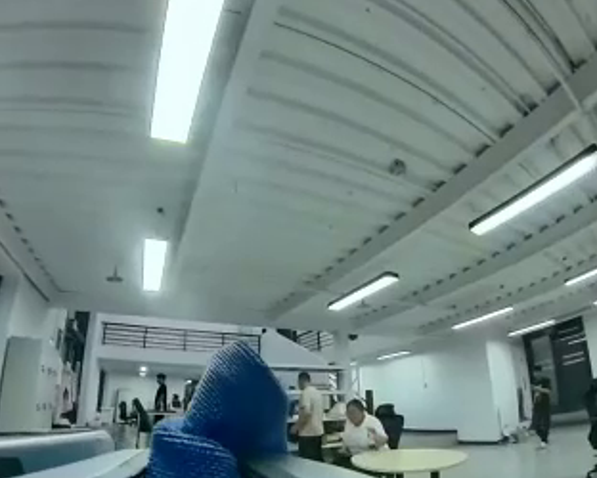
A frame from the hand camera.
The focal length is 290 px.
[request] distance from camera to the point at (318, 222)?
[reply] 282.7 centimeters
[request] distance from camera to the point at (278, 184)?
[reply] 231.0 centimeters
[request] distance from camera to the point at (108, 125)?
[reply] 152.4 centimeters
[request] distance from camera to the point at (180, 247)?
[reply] 250.3 centimeters
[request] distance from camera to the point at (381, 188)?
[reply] 248.7 centimeters
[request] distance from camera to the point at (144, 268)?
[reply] 239.9 centimeters
